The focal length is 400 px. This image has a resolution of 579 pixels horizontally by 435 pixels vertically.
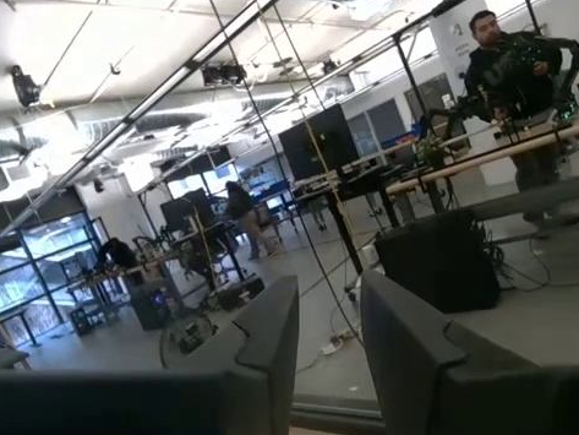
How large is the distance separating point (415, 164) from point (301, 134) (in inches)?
34.99

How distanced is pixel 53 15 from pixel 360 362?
366.1cm

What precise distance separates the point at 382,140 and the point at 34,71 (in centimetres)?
395.6

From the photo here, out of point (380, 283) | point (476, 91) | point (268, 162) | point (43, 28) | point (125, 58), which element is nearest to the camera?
point (380, 283)

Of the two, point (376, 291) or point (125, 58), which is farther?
point (125, 58)

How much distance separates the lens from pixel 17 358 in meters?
1.164

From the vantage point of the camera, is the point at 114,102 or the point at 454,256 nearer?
the point at 454,256

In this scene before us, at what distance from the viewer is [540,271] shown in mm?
2602

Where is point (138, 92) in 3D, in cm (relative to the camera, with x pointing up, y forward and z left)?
(163.2, 521.8, 196.6)

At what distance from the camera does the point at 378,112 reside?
16.900ft

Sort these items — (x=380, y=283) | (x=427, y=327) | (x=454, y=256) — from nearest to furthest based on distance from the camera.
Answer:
1. (x=427, y=327)
2. (x=380, y=283)
3. (x=454, y=256)

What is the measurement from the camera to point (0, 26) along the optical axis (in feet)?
10.603

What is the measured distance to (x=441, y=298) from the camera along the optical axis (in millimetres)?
2565

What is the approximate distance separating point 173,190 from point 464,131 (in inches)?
152.93

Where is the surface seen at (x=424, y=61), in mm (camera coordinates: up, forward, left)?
(1682, 4285, -1459)

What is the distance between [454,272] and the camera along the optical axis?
8.175ft

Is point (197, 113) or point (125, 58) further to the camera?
point (197, 113)

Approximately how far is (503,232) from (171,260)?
3.997 meters

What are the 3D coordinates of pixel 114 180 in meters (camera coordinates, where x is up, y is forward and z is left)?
(0.501, 5.447, 2.387)

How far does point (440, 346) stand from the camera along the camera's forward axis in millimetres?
66

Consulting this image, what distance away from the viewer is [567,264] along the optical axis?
8.341 ft

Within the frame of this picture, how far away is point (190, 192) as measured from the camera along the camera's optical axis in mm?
5467

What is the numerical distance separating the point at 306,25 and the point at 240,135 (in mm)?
1718
